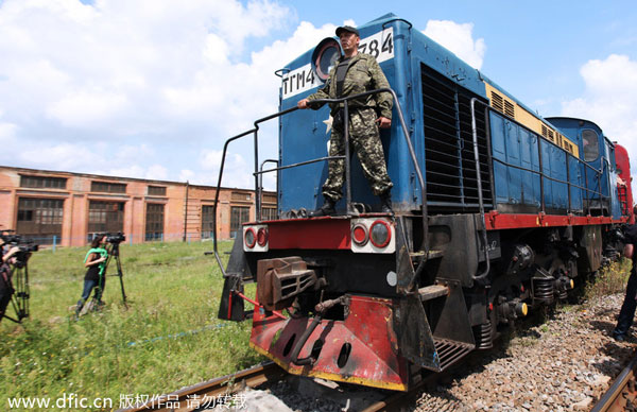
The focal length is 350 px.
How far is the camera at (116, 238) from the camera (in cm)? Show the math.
Opposite edges: (106, 238), (125, 237)
Physical size ~ 37.8 cm
Size in pixels = sqrt((125 - 106)**2 + (238 - 237)**2) = 19 px
Distance = focal length * physical size / size in pixels = 350 * 37.8 / 19 = 696.3 cm
